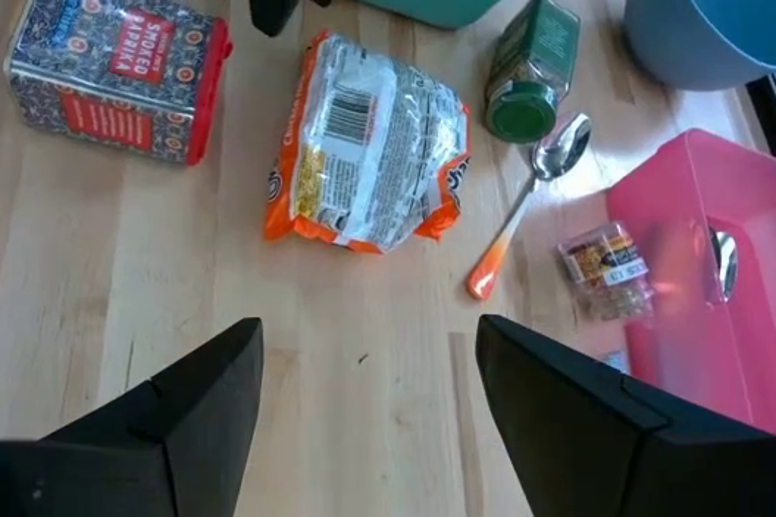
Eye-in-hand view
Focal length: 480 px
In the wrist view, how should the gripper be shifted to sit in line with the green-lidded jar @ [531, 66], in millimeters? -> 117 right / 65 up
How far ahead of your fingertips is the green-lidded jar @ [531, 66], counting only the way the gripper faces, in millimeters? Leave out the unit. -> 241
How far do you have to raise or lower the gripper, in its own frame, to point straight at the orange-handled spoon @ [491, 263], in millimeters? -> 50 down
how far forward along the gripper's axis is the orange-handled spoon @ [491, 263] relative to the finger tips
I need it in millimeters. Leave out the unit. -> 181
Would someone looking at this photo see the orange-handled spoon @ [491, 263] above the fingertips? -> yes
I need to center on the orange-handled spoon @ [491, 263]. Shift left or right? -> right
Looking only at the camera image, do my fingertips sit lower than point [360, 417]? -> no
